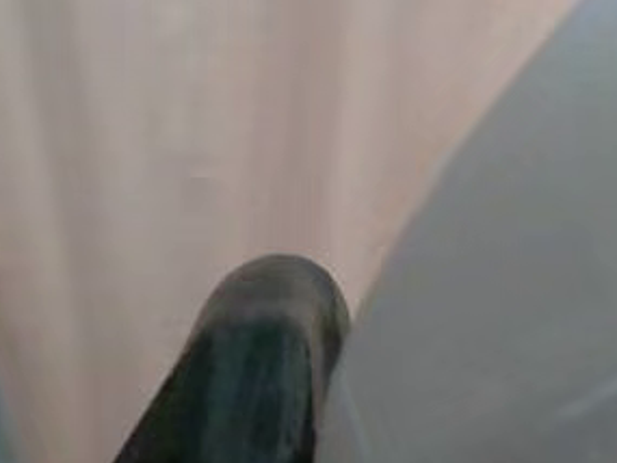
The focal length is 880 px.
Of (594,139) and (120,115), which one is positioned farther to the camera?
(120,115)

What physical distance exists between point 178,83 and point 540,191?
1.609 feet

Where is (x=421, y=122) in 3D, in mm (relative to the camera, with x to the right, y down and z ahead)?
(72, -69, 565)

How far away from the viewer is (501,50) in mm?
535

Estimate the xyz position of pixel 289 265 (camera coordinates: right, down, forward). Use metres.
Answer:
(-0.002, 0.004, 0.098)

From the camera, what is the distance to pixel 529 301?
6.6 cm

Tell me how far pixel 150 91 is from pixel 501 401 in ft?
1.64

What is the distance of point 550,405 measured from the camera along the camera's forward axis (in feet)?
0.21

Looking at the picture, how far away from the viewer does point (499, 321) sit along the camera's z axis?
67 millimetres

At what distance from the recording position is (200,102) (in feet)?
1.80

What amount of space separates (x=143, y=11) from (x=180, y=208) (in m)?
0.14

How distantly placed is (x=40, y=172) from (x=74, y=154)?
0.03 meters

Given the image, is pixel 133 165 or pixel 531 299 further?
pixel 133 165

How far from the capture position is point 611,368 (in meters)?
0.06

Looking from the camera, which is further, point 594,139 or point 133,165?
point 133,165

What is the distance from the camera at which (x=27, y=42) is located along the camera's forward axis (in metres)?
0.52

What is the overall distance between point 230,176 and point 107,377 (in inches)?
8.99

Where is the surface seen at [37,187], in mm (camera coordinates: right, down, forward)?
(-180, -30, 584)

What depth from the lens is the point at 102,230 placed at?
60.9 centimetres

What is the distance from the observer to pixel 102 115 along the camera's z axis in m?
0.55

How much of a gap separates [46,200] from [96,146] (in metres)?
0.06
